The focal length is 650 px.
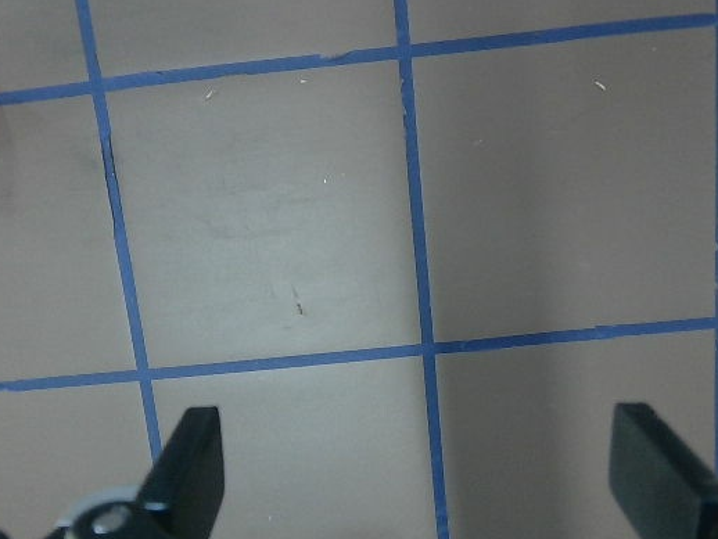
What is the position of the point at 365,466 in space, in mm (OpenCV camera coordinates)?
(5, 171, 566)

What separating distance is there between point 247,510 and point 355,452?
111mm

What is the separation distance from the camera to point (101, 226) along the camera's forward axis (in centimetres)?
53.0

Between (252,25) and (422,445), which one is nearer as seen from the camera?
(252,25)

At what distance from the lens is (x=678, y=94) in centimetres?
49.5

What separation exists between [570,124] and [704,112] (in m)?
0.10

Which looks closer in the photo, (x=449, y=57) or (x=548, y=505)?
(x=449, y=57)

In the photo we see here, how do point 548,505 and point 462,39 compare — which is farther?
point 548,505

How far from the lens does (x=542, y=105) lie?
49.9cm

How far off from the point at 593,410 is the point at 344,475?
0.22 metres

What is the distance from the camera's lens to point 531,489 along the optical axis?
1.857 ft

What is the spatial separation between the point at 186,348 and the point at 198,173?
14.7cm

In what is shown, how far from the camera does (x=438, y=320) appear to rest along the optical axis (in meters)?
0.54

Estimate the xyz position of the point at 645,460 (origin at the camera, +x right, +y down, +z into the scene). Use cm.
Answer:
(5.6, 3.7, 12.6)

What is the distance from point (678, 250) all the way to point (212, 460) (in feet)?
1.58

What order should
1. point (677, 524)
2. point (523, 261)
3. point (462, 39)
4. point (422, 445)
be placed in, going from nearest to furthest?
point (677, 524), point (462, 39), point (523, 261), point (422, 445)

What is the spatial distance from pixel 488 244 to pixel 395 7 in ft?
0.65

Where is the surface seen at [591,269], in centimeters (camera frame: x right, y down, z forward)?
(18.9, 0.0, 52.5)

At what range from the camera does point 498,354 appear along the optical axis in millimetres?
542

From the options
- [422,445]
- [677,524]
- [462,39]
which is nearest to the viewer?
[677,524]

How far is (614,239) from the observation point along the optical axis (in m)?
0.52

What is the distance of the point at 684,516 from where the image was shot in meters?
0.11

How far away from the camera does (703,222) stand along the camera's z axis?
515 mm
